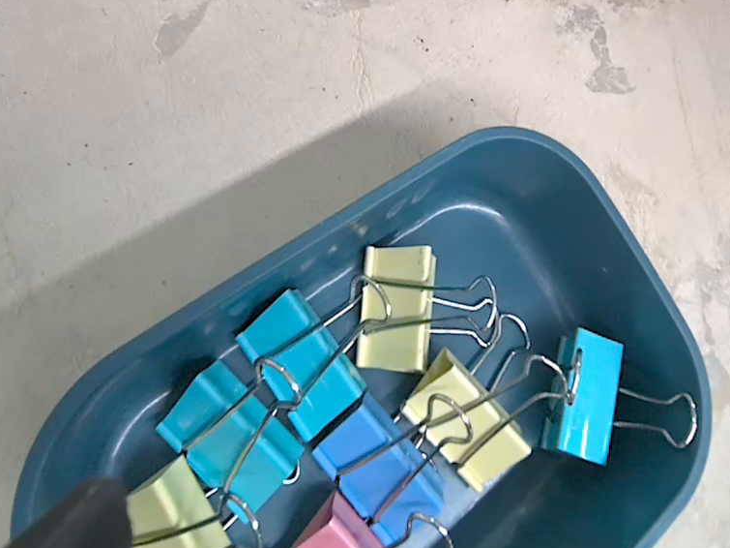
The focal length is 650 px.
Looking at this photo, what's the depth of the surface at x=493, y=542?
Close to 309mm.
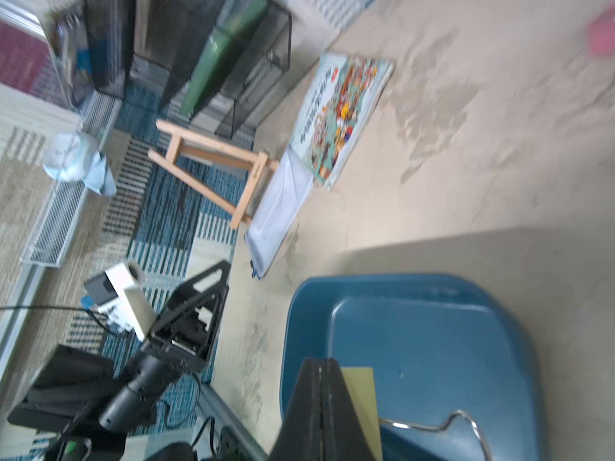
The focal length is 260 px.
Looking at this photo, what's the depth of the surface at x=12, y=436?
Close to 543mm.
